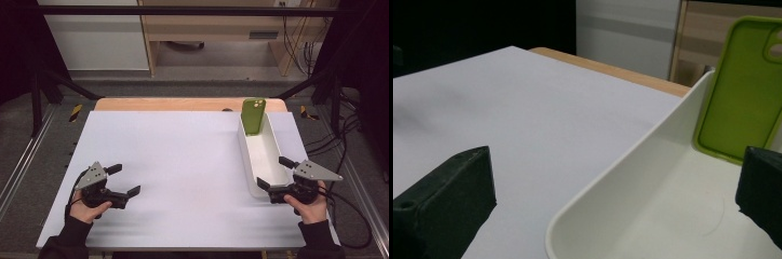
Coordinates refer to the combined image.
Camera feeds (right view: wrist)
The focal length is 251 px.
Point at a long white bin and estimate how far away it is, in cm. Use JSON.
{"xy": [624, 173], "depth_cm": 17.4}
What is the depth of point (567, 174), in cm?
28.6
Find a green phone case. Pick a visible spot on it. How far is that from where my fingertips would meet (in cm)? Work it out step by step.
Where the fingertips would meet: at (611, 152), depth ≈ 11.2 cm
Green phone case: at (754, 91), depth ≈ 26.3 cm
Ahead = object depth − fingertip depth = 26.3 − 11.2 = 15.1 cm
Right of the fingertips ≈ 16.4 cm
Down from the fingertips ≈ -5.5 cm
Distance = √(ahead² + right² + down²) = √(15.1² + 16.4² + (-5.5)²) = 23.0 cm
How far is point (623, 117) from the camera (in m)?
0.39
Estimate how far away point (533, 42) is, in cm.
142.1
